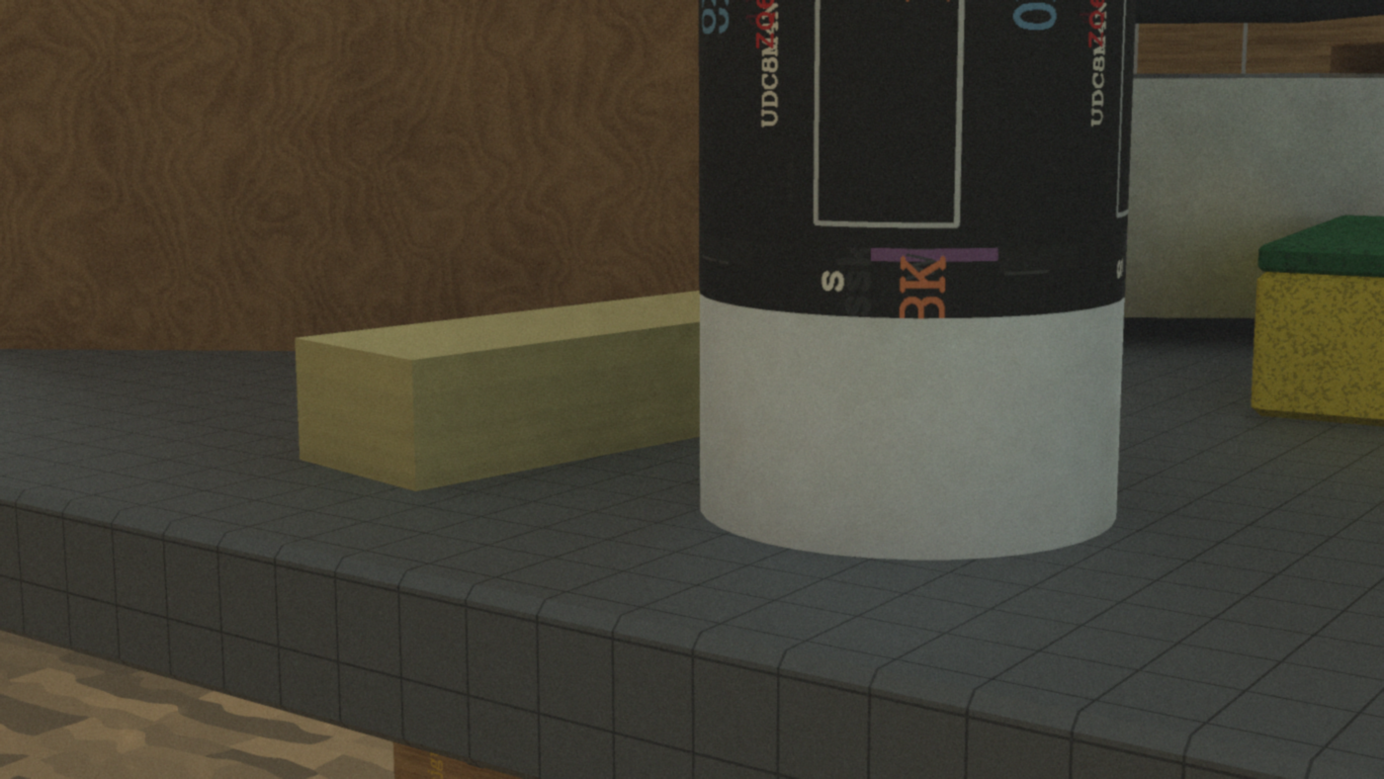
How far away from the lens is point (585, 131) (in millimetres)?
514

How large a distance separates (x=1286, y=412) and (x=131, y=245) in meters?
0.32

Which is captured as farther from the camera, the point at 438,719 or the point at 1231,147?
the point at 1231,147

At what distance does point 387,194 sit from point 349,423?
0.548 feet

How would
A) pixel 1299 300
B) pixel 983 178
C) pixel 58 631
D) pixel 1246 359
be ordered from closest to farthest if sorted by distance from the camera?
pixel 983 178 < pixel 58 631 < pixel 1299 300 < pixel 1246 359

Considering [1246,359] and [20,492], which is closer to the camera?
[20,492]

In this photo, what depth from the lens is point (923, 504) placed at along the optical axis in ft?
0.99

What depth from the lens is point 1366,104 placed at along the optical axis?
51.5cm

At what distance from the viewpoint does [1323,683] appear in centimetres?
24.1

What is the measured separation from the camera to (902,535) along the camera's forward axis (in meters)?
0.30

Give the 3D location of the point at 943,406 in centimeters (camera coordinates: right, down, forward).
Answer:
(4.1, 0.3, 29.8)

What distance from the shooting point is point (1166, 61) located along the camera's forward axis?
45.16 inches

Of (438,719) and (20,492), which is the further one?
(20,492)

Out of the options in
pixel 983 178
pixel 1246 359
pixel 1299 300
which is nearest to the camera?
pixel 983 178

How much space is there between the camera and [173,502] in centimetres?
34.4

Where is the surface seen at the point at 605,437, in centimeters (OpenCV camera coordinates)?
(-1.8, 1.0, 38.5)

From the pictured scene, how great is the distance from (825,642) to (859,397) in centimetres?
5.4

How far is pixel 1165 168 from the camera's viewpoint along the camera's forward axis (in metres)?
0.52

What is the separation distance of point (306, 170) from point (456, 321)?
14.1 cm

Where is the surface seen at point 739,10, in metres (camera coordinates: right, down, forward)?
(0.008, -0.062, 0.303)

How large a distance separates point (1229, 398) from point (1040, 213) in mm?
173

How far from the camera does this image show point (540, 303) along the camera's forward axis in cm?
52.4

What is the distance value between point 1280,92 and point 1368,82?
0.079 ft
